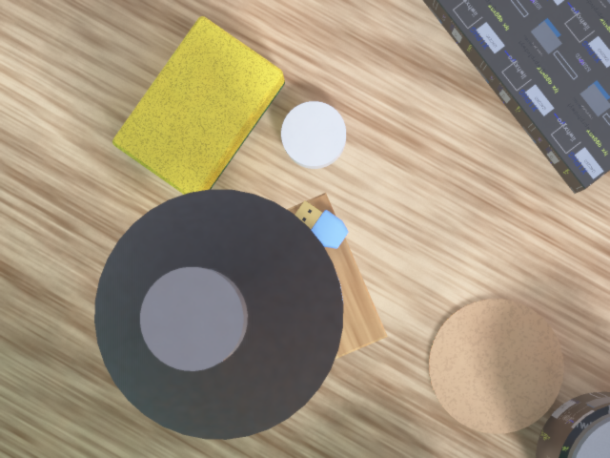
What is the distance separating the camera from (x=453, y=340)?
835 mm

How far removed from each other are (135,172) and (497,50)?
256 mm

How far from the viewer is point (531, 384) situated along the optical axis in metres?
0.832

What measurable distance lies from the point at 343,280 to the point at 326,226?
3.1cm

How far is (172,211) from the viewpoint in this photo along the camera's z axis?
42.9cm

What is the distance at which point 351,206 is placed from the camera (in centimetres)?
84.5

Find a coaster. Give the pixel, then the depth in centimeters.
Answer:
[496,365], 83.3 centimeters

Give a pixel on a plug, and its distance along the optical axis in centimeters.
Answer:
(323, 224), 66.3 centimeters

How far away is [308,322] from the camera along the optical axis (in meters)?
0.414

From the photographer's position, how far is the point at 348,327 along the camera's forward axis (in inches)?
26.28

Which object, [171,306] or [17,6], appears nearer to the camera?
[171,306]

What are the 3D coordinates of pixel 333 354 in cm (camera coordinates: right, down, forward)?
(1.0, 4.4, 43.3)

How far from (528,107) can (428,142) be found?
7.5cm

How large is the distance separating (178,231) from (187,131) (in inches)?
16.06

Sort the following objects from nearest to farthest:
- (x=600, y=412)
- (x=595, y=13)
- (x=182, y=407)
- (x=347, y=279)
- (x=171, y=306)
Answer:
(x=171, y=306) < (x=182, y=407) < (x=347, y=279) < (x=600, y=412) < (x=595, y=13)

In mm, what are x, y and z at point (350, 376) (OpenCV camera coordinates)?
(31, 99, 839)

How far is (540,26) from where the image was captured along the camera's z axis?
2.655ft

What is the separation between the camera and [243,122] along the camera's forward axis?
813mm

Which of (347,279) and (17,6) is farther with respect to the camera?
(17,6)
